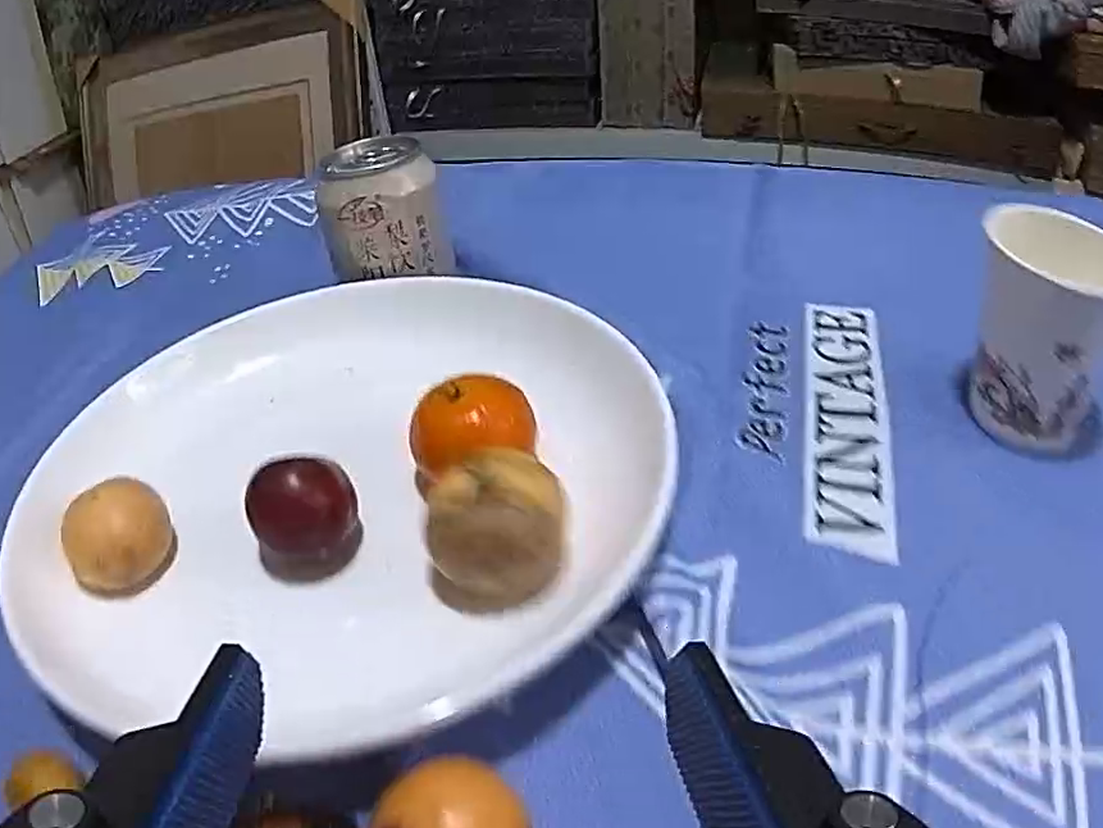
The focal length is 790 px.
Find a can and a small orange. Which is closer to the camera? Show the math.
Can: pixel (381, 186), depth ~ 36.1 cm
Small orange: pixel (473, 412), depth ~ 27.0 cm
Comparison: 27.0 < 36.1
Answer: small orange
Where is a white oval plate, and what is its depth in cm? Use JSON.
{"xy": [367, 660], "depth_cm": 23.8}
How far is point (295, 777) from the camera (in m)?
0.214
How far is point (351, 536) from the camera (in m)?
0.284
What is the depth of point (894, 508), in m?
0.256
